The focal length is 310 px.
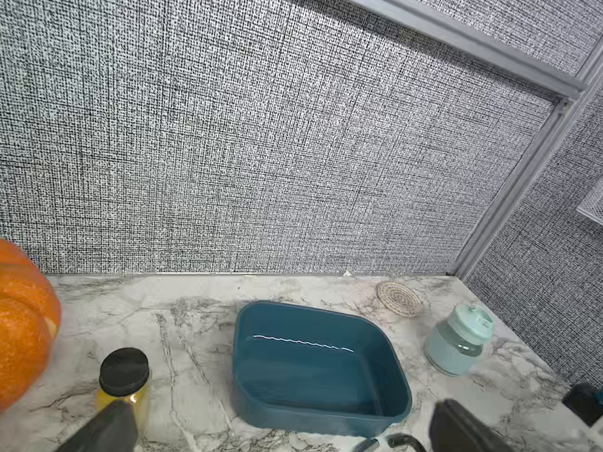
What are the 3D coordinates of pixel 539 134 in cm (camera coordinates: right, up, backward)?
(54.6, 19.7, -77.7)

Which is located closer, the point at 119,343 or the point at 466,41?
the point at 119,343

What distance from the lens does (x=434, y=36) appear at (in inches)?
20.26

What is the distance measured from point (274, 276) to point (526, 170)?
0.647m

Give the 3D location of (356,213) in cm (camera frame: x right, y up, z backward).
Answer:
(11.6, 2.4, -68.7)

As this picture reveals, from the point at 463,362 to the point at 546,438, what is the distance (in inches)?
5.97

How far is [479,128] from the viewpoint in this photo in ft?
2.312

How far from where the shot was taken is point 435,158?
27.54 inches

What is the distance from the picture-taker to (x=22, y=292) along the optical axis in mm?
284

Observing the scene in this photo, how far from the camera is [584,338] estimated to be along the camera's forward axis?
0.675 metres

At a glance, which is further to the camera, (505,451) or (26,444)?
(26,444)

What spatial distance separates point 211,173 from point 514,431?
24.29 inches

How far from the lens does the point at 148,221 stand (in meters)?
0.510

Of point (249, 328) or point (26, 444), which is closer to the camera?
point (26, 444)

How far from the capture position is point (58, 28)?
0.360m

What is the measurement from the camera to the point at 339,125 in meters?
0.573

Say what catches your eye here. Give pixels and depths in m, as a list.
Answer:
- black-capped yellow bottle [124, 377]: 0.272 m

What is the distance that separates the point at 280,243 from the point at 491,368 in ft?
1.491
